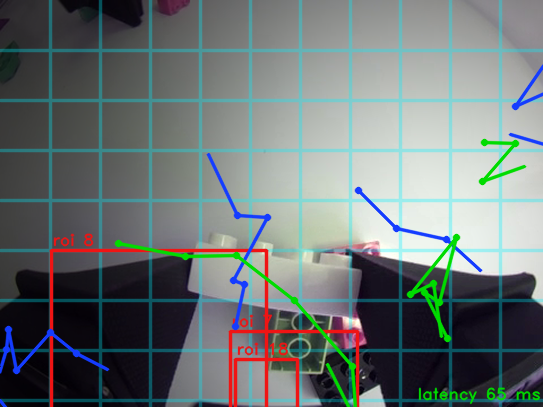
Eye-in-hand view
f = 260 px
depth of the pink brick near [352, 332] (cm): 13.0
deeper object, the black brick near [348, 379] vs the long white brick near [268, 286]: black brick
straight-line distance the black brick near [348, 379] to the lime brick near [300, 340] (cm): 4.2
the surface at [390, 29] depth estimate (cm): 22.6
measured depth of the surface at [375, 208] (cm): 17.2
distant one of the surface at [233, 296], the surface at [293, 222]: surface at [293, 222]
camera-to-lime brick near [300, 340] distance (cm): 13.0
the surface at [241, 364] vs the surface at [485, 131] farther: surface at [485, 131]
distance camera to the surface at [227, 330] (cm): 14.5
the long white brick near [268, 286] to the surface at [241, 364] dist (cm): 8.2
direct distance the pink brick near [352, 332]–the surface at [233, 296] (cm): 7.7
